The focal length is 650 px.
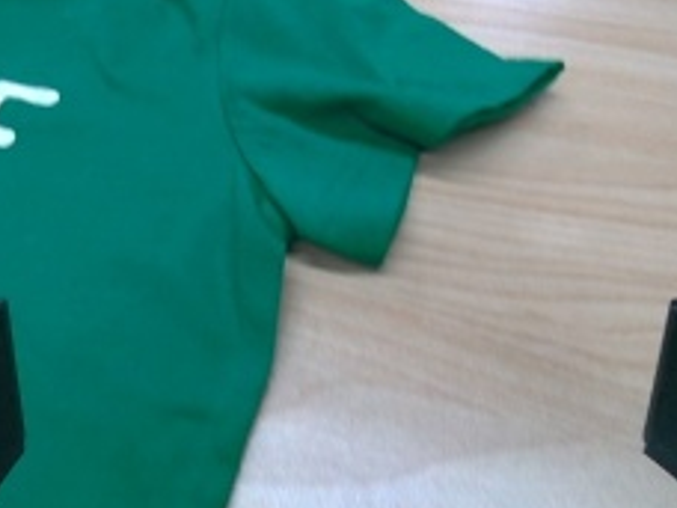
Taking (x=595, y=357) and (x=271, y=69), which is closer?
(x=595, y=357)

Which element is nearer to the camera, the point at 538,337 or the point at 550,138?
the point at 538,337

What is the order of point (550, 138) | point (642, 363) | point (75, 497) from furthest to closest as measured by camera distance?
point (550, 138) → point (642, 363) → point (75, 497)

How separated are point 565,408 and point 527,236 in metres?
0.051

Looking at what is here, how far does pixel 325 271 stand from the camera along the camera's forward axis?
0.570 ft

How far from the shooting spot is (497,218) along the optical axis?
188 mm

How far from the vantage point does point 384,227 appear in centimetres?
17.9

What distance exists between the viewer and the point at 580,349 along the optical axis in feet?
0.540

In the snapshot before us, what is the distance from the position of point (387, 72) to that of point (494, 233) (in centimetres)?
7.1

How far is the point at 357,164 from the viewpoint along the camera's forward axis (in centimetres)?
19.4

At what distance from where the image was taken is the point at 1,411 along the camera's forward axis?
3.02 inches

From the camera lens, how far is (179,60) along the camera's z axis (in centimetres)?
21.9

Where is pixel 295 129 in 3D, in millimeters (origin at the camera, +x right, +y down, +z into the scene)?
(-14, -39, 202)

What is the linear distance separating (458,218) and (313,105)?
0.187ft

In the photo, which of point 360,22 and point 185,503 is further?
point 360,22

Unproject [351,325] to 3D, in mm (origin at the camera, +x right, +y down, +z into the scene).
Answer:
(3, 18, 165)

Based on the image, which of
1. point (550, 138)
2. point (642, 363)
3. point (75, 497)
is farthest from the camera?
point (550, 138)

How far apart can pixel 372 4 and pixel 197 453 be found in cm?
17.2

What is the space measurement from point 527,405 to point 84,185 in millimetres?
135

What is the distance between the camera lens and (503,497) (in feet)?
0.464

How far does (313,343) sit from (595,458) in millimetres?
69

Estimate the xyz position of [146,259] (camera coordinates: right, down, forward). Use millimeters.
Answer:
(-52, 2, 171)

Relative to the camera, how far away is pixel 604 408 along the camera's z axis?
15.5 cm
